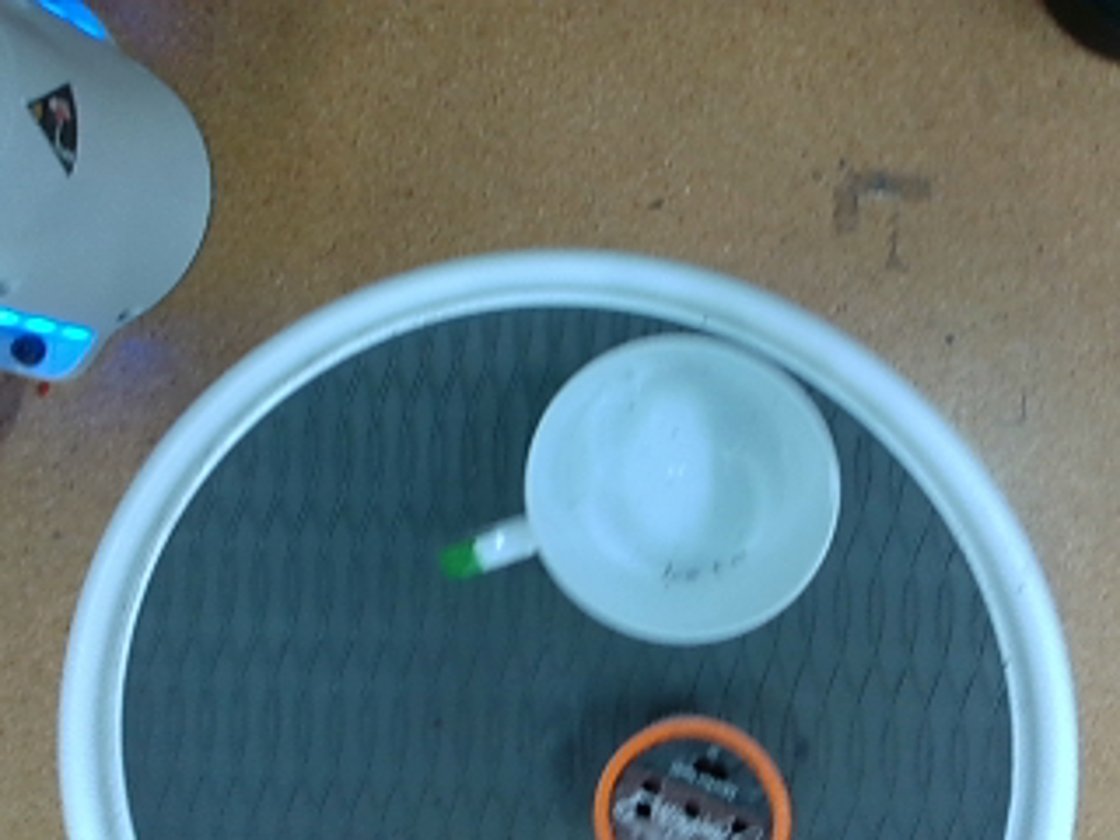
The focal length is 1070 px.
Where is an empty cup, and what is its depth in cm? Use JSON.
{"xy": [684, 491], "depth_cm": 31.7}
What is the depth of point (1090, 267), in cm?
49.7
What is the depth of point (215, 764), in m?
0.337
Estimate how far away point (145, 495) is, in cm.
32.8
